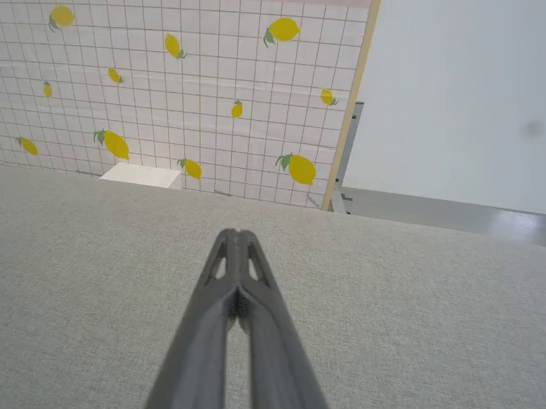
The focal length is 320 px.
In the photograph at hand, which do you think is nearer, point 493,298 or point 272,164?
point 493,298

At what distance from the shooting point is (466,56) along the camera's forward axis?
0.965m

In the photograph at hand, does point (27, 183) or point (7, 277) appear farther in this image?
point (27, 183)

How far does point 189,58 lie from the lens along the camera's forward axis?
81.9 centimetres

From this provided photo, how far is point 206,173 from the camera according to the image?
99.6 cm

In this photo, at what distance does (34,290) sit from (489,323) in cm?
42.8

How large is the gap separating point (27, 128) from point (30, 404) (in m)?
1.083

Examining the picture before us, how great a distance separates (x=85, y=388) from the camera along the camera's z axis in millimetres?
200

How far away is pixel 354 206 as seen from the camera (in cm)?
122.6

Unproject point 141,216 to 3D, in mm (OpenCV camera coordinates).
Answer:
(-166, 15, 382)

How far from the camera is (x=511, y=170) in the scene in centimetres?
113.4

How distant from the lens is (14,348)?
0.211m

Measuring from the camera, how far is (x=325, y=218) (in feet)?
1.479

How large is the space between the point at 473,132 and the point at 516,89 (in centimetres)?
15.4

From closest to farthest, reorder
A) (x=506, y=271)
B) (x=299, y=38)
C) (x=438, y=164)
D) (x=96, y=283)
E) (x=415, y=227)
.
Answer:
(x=96, y=283) < (x=506, y=271) < (x=415, y=227) < (x=299, y=38) < (x=438, y=164)

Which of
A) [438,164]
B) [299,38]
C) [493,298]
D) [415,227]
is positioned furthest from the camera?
[438,164]

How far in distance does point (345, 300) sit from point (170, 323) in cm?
16.6

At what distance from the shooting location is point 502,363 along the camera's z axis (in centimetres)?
28.7

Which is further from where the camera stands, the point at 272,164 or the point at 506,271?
the point at 272,164

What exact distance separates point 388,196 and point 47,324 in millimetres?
1156

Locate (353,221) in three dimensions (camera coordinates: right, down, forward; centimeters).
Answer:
(11.0, 2.4, 45.5)

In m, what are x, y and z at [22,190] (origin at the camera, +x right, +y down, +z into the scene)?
(-0.356, -0.021, 0.401)

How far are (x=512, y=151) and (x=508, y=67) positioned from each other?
270 mm
